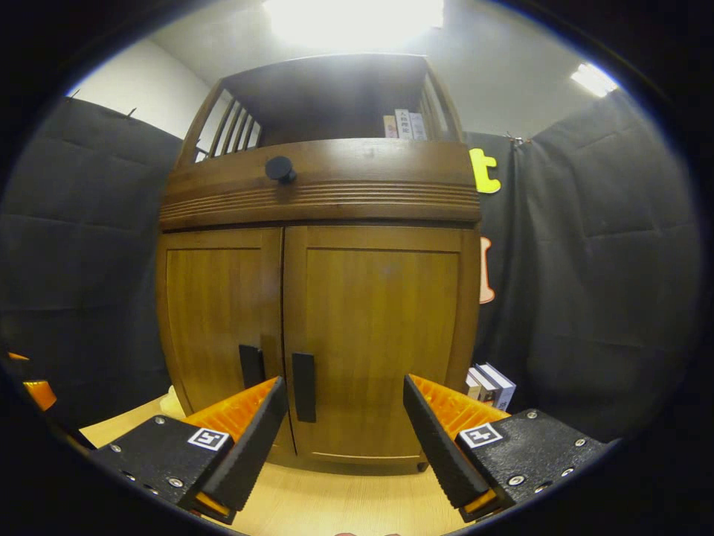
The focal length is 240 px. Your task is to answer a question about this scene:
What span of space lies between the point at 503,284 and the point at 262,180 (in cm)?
96.0

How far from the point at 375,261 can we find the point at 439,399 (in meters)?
0.215

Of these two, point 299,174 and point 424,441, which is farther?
point 299,174

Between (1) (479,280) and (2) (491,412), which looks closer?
(2) (491,412)

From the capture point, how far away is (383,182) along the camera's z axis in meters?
0.290

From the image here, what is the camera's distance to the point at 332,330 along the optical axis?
305mm

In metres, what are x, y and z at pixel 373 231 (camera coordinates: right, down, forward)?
(0.022, -0.052, 0.299)

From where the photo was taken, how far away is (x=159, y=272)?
1.069ft

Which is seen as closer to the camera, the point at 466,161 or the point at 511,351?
the point at 466,161

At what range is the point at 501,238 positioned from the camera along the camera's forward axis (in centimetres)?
88.5

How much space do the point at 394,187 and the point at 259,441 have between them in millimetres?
312

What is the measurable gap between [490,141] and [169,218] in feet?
4.333

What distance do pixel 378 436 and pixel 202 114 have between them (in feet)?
2.785

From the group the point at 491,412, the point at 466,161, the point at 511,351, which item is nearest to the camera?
the point at 491,412

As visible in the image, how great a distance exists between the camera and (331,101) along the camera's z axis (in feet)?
1.955

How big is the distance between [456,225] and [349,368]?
0.857 ft

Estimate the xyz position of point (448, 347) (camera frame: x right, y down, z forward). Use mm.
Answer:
(124, 120, 289)

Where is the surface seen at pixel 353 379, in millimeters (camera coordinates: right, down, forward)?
(-3, 178, 303)

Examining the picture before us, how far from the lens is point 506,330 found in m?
0.800

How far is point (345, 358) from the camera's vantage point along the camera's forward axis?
304 millimetres

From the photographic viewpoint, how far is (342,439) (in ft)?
0.999

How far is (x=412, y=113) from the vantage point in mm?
523

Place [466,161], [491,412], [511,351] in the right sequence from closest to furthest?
1. [491,412]
2. [466,161]
3. [511,351]
